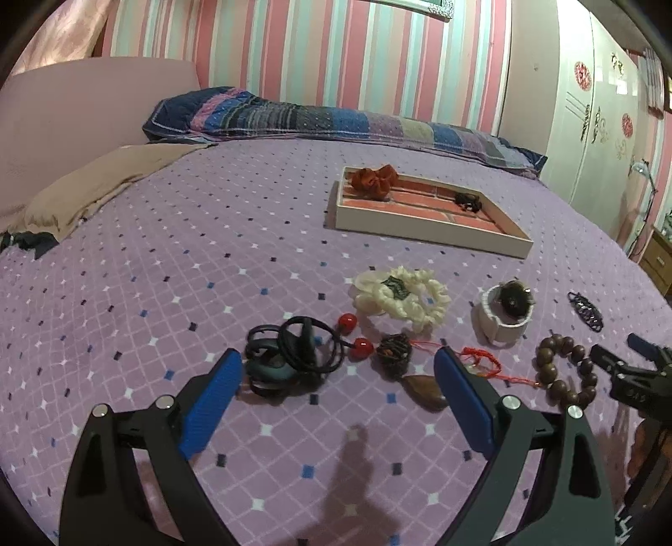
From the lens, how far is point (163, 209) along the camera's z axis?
1.214 feet

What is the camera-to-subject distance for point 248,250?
0.933 feet

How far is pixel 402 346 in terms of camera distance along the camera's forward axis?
179 mm

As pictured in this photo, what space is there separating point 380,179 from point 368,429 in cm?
41.7

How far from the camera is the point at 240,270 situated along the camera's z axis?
253 millimetres

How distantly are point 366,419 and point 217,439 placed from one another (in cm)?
9.6

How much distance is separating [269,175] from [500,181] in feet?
2.880

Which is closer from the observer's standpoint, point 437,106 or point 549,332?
point 549,332

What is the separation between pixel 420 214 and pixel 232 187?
35.8 centimetres

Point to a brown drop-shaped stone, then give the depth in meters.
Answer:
[424, 389], 0.160 meters

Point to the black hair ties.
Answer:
(294, 351)

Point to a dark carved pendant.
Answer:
[393,355]

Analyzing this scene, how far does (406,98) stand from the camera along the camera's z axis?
1418 mm

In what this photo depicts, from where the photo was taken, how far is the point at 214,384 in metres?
0.081

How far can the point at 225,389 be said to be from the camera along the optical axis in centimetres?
9.0

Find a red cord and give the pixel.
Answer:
[483,361]

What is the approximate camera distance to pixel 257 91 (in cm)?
135.9

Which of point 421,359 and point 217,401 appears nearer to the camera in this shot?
point 217,401

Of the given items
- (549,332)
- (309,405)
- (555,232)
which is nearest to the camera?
(309,405)

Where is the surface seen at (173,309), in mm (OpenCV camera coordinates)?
(-145, 30, 197)

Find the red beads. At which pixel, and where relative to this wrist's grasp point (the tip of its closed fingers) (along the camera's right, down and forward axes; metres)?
(362, 348), offset (0.019, 0.019, 0.054)

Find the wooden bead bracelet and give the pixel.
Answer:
(565,374)

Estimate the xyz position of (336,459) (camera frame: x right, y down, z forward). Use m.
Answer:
(0.000, 0.109, 0.125)
